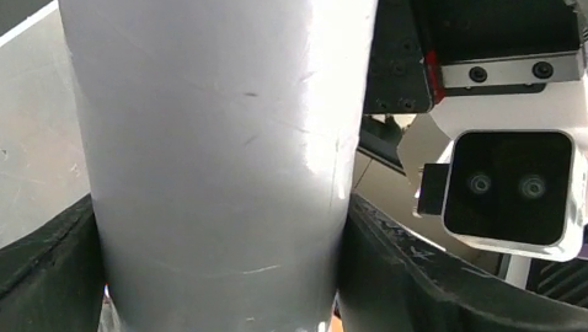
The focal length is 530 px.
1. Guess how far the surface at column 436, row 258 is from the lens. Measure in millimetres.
97 millimetres
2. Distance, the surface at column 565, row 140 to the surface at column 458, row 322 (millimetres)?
149 millimetres
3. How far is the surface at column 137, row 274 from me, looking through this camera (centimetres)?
11 centimetres
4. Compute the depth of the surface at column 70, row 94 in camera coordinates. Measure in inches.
18 inches
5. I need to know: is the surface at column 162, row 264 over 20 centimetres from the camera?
No
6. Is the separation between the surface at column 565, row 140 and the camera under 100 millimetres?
No
